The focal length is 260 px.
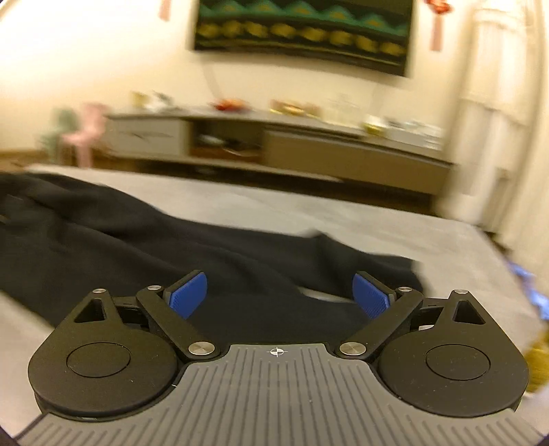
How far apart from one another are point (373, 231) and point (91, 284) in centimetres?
42.6

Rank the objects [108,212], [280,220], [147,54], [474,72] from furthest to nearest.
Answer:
[147,54]
[474,72]
[280,220]
[108,212]

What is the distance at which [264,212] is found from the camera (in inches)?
17.24

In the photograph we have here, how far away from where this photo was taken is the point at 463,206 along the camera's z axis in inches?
60.01

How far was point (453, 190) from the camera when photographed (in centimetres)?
156.0

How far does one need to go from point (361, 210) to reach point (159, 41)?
1.961 metres

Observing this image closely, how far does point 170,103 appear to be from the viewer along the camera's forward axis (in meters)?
1.670

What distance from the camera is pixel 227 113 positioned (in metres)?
1.511

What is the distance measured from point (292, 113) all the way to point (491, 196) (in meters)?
1.613

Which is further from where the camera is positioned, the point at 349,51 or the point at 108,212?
the point at 349,51

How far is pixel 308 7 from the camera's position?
3.811ft

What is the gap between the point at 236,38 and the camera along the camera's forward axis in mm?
1320

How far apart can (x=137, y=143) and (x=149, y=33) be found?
93.5 centimetres

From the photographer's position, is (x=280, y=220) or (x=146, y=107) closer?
(x=280, y=220)

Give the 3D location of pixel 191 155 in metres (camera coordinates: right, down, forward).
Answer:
(-0.546, -0.446, 1.515)

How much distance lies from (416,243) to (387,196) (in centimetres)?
138.0

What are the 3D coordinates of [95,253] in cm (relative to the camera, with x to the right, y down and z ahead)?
(-22.6, 3.4, 25.9)

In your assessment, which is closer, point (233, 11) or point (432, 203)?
point (233, 11)

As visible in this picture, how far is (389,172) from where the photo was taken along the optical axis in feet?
4.833

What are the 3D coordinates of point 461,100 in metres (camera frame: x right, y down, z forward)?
(1.331, -0.917, 1.369)

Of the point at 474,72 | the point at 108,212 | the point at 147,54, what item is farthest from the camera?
the point at 147,54

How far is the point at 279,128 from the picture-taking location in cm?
142.5

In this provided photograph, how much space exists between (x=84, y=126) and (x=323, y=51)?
2188mm
